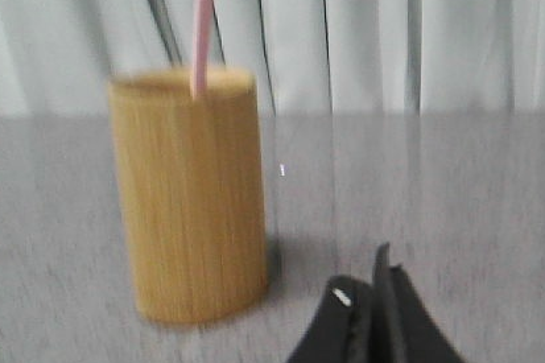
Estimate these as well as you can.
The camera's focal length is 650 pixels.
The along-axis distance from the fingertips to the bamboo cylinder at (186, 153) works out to 0.22 m.
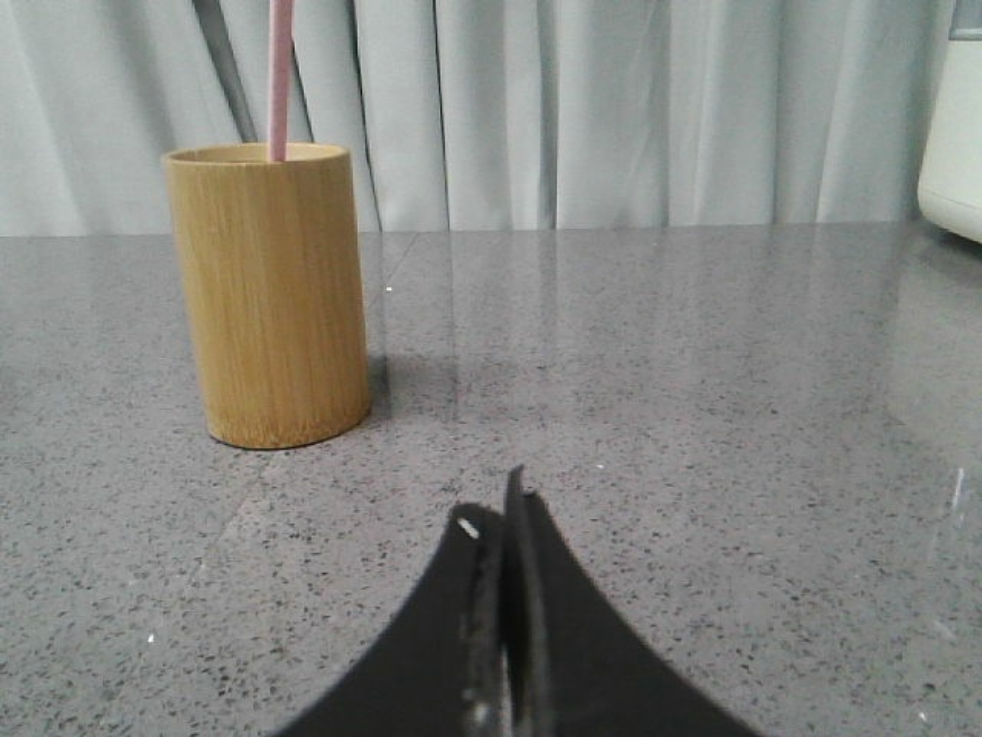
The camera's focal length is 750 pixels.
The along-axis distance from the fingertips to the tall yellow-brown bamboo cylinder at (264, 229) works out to 0.21 m.
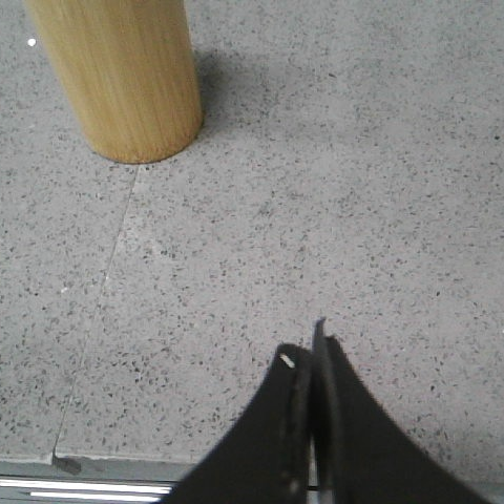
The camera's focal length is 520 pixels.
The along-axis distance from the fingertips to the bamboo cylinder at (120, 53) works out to 0.18 m.
